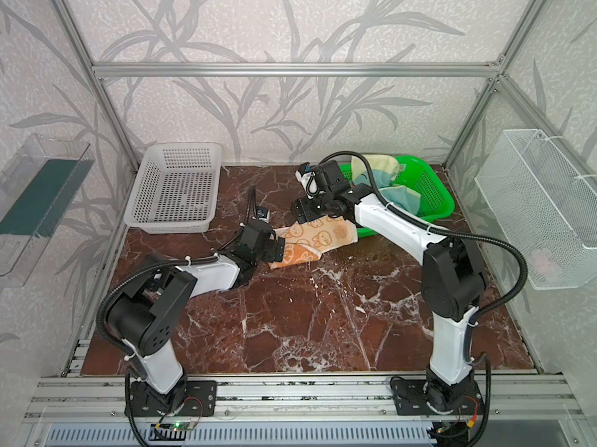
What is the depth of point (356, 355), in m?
0.816
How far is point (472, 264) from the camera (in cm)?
53.1
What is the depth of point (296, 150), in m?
1.239
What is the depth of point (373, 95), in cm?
107.0
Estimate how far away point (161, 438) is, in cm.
72.5
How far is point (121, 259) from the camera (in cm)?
99.4
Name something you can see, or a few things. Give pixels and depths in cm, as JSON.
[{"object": "white wire mesh basket", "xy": [572, 241], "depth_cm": 61.8}, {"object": "white plastic basket", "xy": [176, 191], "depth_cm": 115.6}, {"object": "aluminium base rail", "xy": [526, 411], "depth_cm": 74.6}, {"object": "pink object in wire basket", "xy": [542, 262], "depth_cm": 76.9}]
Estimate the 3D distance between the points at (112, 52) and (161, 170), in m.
0.412
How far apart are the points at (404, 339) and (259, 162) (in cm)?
76.6
